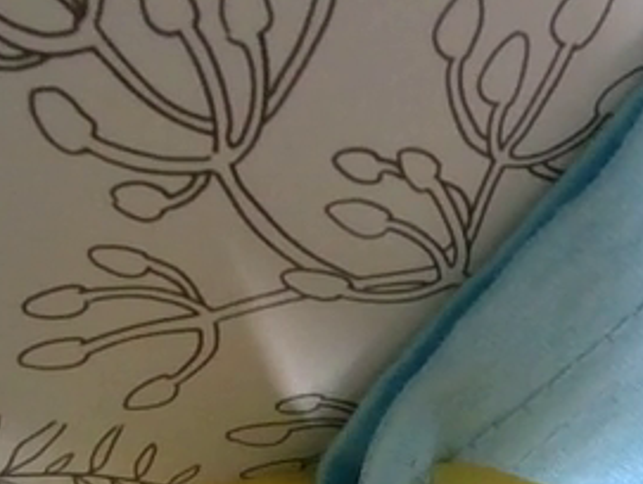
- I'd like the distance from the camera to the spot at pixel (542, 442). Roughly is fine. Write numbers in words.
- Ninety-one millimetres
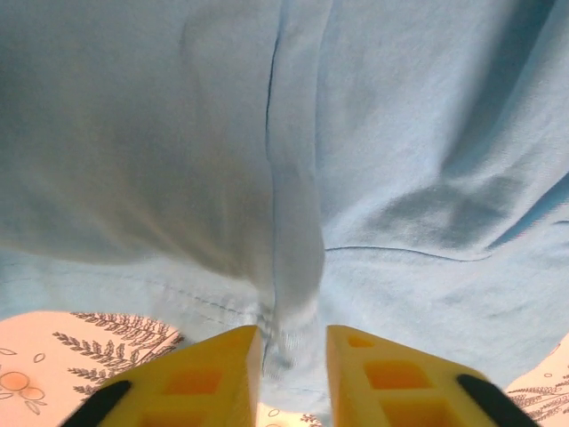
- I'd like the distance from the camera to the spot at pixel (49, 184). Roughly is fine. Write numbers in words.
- One hundred seven millimetres
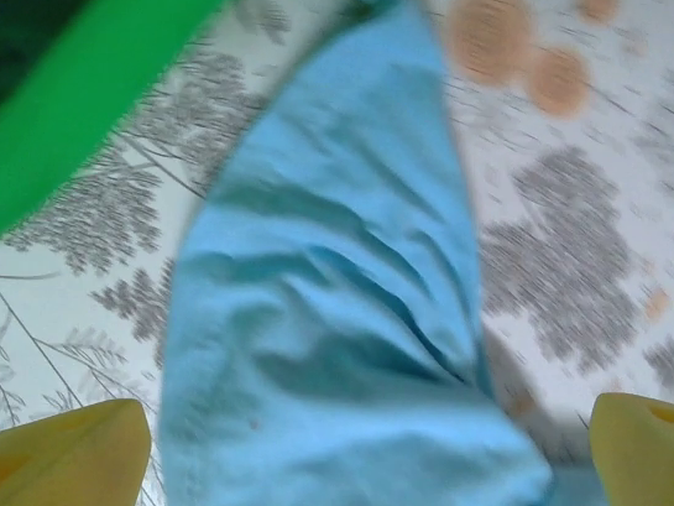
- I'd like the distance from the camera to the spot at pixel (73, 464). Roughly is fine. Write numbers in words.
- Seventy-four millimetres
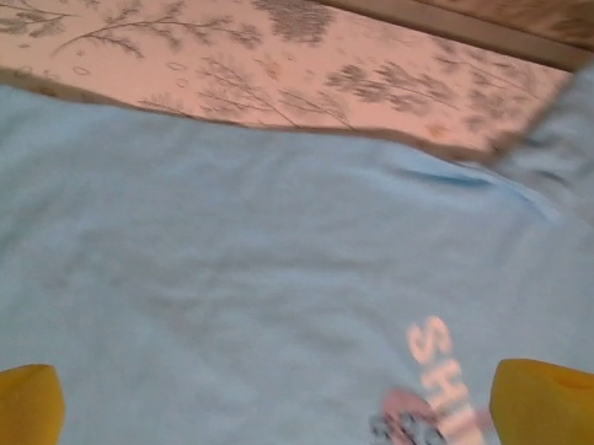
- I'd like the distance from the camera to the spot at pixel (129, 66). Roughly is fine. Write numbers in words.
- Two hundred eighty millimetres
